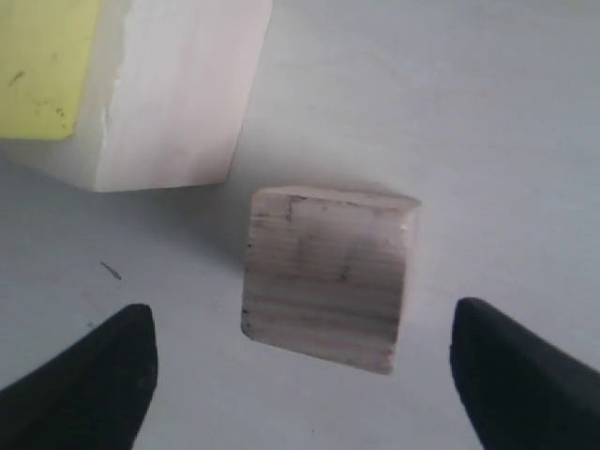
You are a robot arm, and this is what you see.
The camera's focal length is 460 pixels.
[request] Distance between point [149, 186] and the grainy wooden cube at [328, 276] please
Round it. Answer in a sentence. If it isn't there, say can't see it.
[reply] A straight line from point [149, 186] to the grainy wooden cube at [328, 276] would be 0.07 meters long.
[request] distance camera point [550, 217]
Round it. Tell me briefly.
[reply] The distance between the lens and point [550, 217] is 0.17 meters.
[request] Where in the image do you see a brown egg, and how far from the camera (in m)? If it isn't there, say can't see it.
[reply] can't see it
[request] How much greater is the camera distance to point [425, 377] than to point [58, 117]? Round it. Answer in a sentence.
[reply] The depth offset of point [425, 377] relative to point [58, 117] is 0.06 meters.
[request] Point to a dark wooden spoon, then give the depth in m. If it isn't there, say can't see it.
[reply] can't see it
